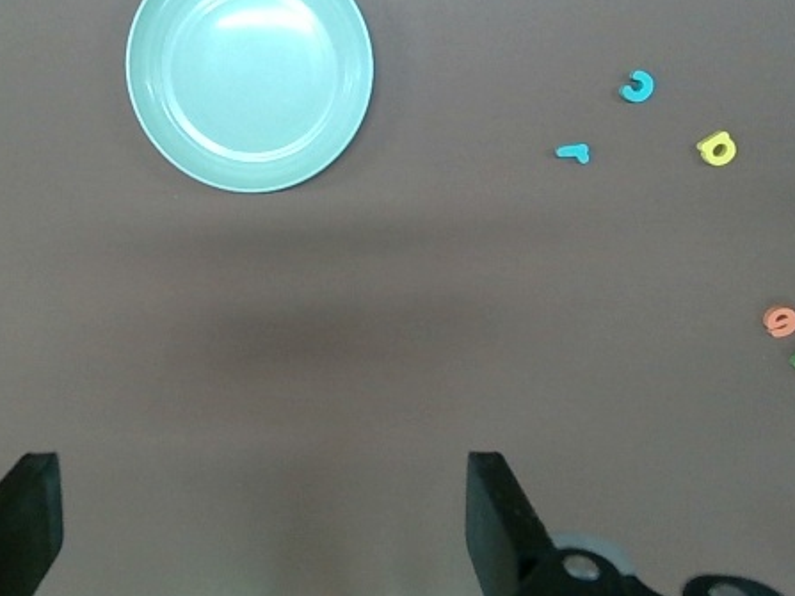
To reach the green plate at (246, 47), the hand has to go left.
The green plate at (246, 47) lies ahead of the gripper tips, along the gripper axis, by 41.2 centimetres.
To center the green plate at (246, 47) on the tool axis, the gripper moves 4.2 centimetres left and 15.7 centimetres up.
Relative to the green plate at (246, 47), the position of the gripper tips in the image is lower.
